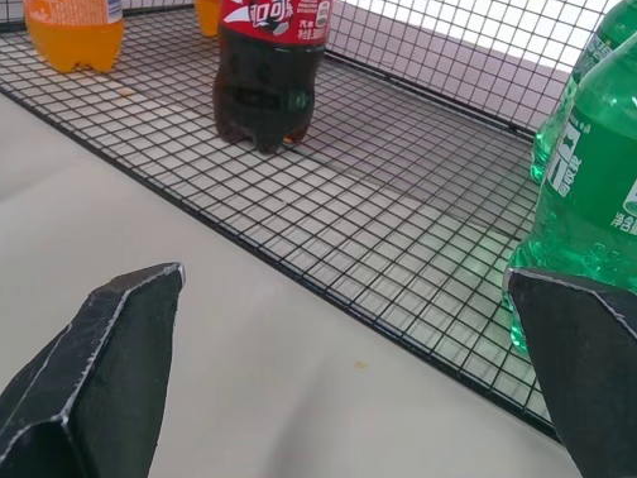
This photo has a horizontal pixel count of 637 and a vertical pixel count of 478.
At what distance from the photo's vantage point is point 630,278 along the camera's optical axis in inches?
6.87

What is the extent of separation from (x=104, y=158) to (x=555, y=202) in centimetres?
21.9

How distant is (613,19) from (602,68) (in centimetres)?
14.4

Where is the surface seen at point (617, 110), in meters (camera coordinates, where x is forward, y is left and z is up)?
(0.156, -0.094, 0.040)

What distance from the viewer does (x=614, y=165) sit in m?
0.159

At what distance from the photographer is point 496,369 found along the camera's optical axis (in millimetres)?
203

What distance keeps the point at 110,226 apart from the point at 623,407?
0.209 metres

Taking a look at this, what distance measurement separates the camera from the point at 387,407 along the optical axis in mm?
180

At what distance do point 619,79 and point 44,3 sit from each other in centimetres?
31.5

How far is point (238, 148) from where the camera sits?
0.302 m

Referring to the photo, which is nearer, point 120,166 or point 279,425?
point 279,425

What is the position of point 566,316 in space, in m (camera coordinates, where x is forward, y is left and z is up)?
(0.085, -0.042, -0.013)

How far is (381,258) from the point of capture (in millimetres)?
245

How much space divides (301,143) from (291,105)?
36 mm

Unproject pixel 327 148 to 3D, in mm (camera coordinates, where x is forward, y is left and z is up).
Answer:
(327, -6, 60)

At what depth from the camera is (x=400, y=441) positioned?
0.171 m

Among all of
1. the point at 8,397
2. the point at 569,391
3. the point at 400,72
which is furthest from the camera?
the point at 400,72

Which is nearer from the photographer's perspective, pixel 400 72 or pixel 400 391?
pixel 400 391

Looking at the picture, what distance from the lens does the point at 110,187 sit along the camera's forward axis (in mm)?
248

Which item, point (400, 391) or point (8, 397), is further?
point (400, 391)

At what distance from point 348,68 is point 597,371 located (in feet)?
1.389

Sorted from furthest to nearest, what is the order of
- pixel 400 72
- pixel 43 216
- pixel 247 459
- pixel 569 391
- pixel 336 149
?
pixel 400 72, pixel 336 149, pixel 43 216, pixel 247 459, pixel 569 391

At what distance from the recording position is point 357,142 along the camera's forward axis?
0.342 meters
